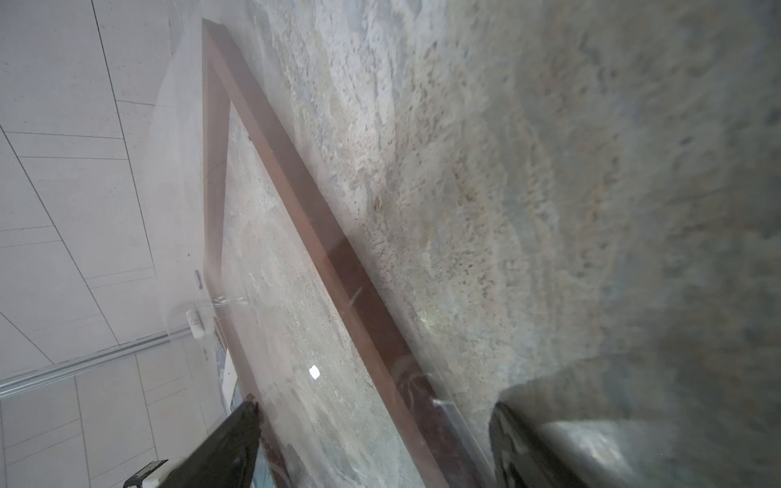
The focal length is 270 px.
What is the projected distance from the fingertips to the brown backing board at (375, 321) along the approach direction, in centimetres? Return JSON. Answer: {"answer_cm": 4.2}
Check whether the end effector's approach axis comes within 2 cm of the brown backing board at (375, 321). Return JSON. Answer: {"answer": true}
